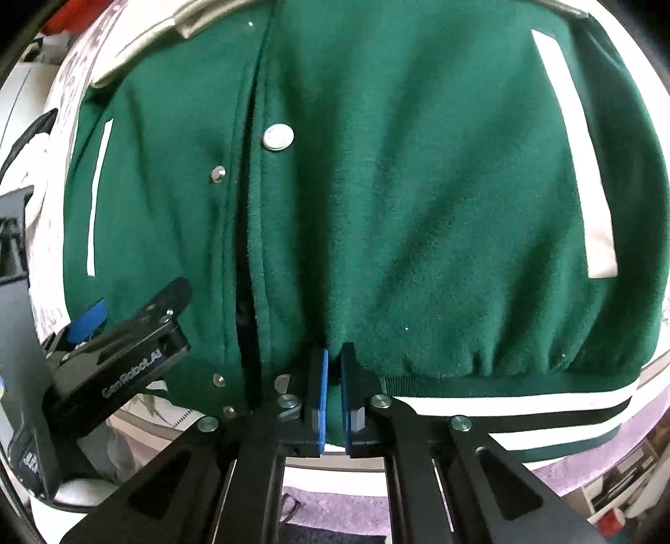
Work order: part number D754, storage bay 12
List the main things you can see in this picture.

A green jacket with cream trim, a patterned surface beneath it, a black gripper and another black robotic device on the left are in view.

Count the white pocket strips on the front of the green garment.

There are two white pocket strips.

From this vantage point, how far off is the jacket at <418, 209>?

3.6 inches

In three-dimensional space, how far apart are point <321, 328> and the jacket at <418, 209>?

2.3 inches

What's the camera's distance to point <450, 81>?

3.0 inches

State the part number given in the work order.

The part number is D754.

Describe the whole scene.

A green jacket with white pocket trim and a striped hem is laid out on a rounded, patterned surface. Black gripper jaws with blue edges reach in from the bottom near the hem, and another black device is at the left. Some clutter is visible around the edges of the wide-angle view.

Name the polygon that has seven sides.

A heptagon

